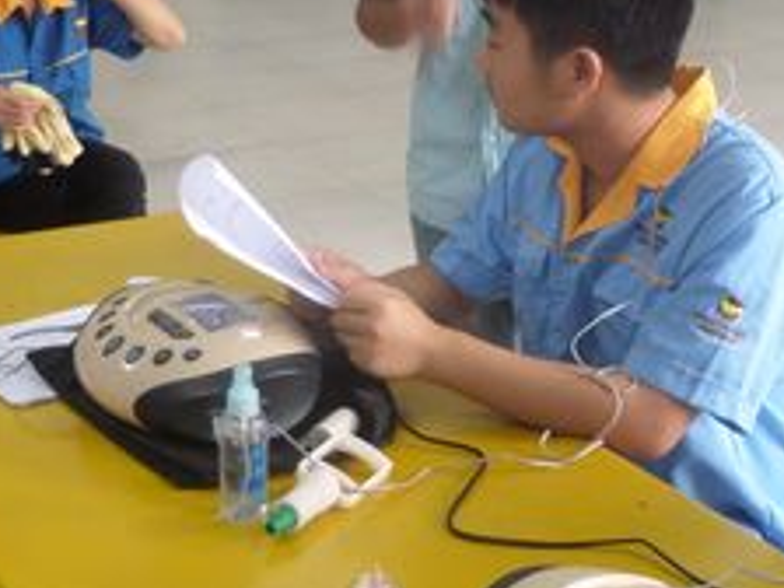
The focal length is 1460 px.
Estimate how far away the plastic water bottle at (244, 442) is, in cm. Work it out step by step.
Endpoints: (236, 365), (249, 523)
Actual span: about 13.4 cm
Span in pixels = sqrt((249 - 236)^2 + (523 - 365)^2) = 159 px
Distance = focal length * actual span / span in pixels = 1460 * 13.4 / 159 = 123.0 cm
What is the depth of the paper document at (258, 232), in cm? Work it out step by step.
Endpoints: (188, 162), (327, 309)
Actual span: about 21.0 cm
Span in pixels = sqrt((327 - 188)^2 + (309 - 162)^2) = 202 px
Distance = focal length * actual span / span in pixels = 1460 * 21.0 / 202 = 151.8 cm
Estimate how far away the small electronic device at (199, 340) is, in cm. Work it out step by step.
Endpoints: (76, 333), (321, 390)
Actual span: about 25.6 cm
Span in pixels = sqrt((321 - 76)^2 + (390 - 333)^2) = 252 px
Distance = focal length * actual span / span in pixels = 1460 * 25.6 / 252 = 148.3 cm
